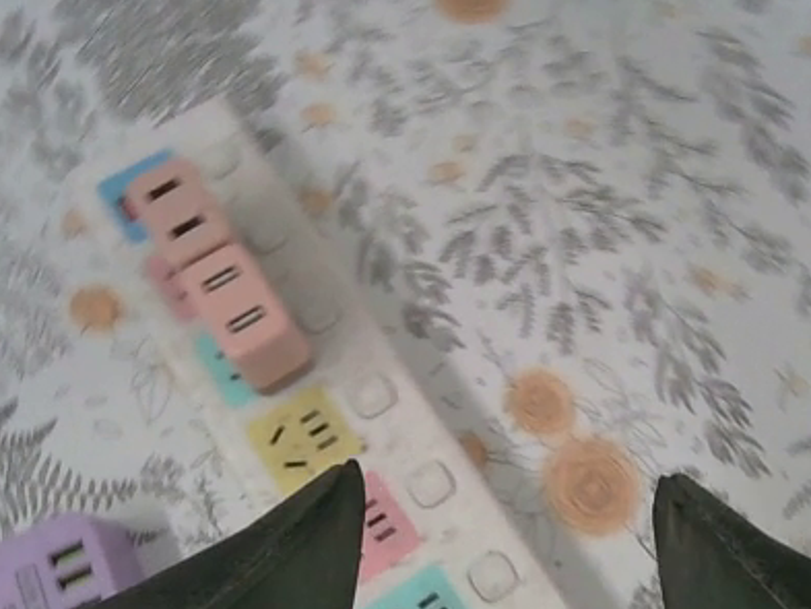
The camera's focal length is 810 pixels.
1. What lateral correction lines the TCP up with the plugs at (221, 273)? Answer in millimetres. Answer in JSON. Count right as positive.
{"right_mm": -102}
